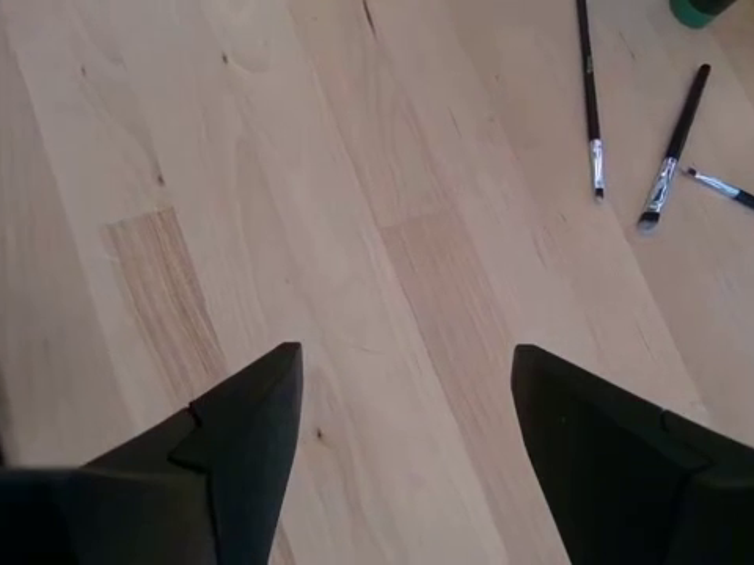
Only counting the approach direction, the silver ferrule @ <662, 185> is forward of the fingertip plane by 8.4 inches.
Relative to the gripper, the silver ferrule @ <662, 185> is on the right.
